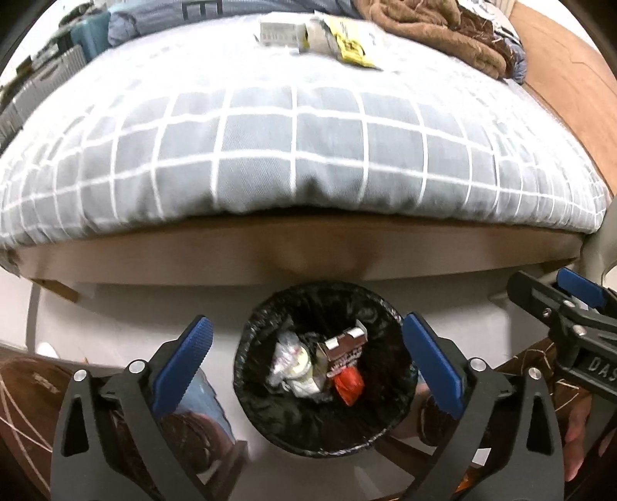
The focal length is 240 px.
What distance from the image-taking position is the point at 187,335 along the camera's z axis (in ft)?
0.289

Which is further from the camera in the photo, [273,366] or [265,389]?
[273,366]

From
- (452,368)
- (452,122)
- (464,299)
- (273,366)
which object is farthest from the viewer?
(464,299)

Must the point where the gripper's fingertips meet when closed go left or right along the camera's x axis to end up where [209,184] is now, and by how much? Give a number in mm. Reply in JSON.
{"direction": "left", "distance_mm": 59}

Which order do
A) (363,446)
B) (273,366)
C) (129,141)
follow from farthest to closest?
(273,366), (363,446), (129,141)

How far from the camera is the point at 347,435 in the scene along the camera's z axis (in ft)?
0.957

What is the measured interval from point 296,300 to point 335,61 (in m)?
0.334

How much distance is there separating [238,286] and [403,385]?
1.528 ft

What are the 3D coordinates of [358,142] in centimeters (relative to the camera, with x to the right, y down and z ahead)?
(3.4, -7.4, 14.3)

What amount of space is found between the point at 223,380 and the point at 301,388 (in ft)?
0.648

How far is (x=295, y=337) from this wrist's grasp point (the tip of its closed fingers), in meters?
0.377

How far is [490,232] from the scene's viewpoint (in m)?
0.247

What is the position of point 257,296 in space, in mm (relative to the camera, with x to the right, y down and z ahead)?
(-128, 113, 606)

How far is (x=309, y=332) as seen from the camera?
0.498 metres

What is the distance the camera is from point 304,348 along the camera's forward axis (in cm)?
48.3

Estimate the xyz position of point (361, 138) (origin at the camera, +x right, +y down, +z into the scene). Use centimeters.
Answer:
(3.7, -7.6, 14.3)

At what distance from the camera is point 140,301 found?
0.568 meters

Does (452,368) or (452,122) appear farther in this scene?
(452,122)

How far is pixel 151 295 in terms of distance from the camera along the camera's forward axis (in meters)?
0.579

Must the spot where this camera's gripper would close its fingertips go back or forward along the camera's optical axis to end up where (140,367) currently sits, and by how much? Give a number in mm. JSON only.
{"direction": "back", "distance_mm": 68}

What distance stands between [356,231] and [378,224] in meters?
0.022

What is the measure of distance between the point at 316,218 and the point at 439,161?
122mm

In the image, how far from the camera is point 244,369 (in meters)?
0.305

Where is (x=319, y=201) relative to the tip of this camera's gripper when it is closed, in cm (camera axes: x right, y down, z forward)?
(0.9, -7.0, 2.8)

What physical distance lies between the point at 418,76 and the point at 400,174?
0.584 ft

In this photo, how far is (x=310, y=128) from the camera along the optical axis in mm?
140

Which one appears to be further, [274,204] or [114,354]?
[114,354]
